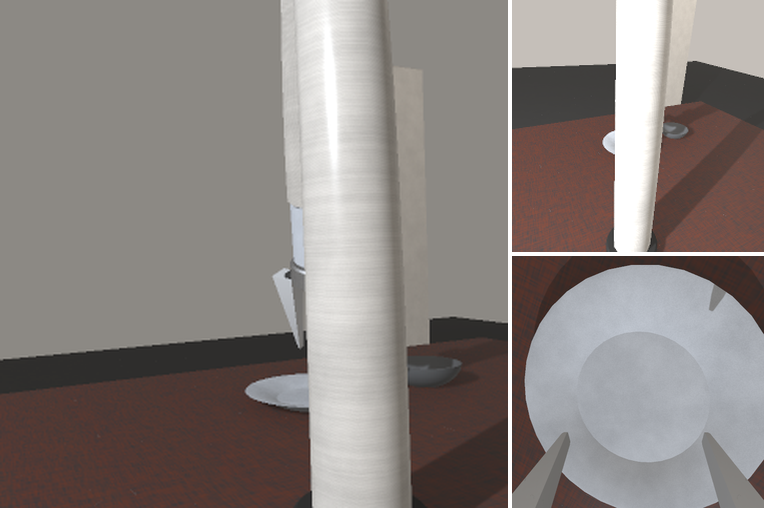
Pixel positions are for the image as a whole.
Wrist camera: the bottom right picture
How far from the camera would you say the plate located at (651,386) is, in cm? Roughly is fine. 15 centimetres
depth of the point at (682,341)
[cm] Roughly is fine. 14 centimetres
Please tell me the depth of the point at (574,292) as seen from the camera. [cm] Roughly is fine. 14 centimetres
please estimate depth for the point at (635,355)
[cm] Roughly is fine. 15 centimetres
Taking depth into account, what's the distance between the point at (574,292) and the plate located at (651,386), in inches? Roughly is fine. 3 inches
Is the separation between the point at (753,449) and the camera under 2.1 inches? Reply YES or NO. NO
